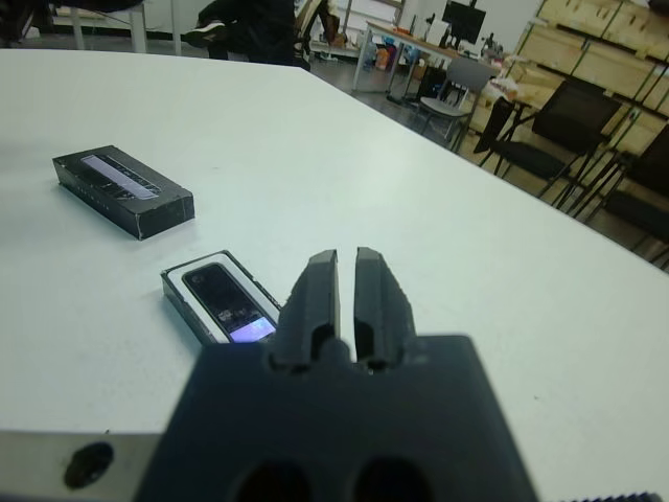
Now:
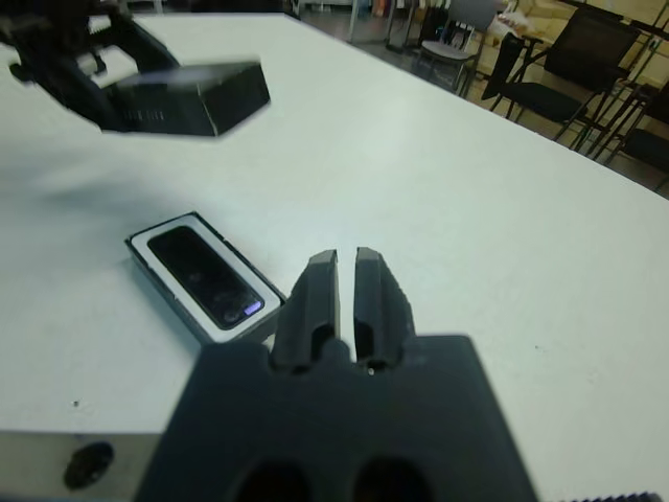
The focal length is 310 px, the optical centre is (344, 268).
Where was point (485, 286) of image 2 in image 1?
[486, 336]
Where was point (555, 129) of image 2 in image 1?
[540, 185]
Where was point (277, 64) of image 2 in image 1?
[295, 113]
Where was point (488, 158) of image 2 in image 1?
[485, 215]
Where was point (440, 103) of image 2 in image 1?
[441, 160]
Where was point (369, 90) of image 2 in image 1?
[378, 144]
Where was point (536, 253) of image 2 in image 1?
[531, 308]
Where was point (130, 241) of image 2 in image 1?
[166, 274]
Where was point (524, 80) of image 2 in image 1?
[513, 139]
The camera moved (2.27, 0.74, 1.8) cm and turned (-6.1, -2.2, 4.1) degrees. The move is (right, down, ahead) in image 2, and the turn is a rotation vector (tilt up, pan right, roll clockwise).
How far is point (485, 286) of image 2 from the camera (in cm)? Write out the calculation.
Match in image 1: (486, 336)
Lens distortion: small
With the camera's turn undone = (486, 336) rotated by (6.1, 2.2, -4.1) degrees = (502, 292)
Shift in x = 502 - 485 = 17 px
Pixels from centre = 502 - 344 = 158 px
Depth = (focal length × move right - pixels from centre × move ahead) / shift = (310 × 2.27 - 158 × 1.8) / 17 = (703.7 - 284.4) / 17 = 419.3 / 17 = 24.7 cm
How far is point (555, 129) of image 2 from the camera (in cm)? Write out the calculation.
Match in image 1: (540, 185)
Lens distortion: small
With the camera's turn undone = (540, 185) rotated by (6.1, 2.2, -4.1) degrees = (557, 130)
Shift in x = 557 - 555 = 2 px, too small to triangulate
Depth by eye ≈ 198.2 cm
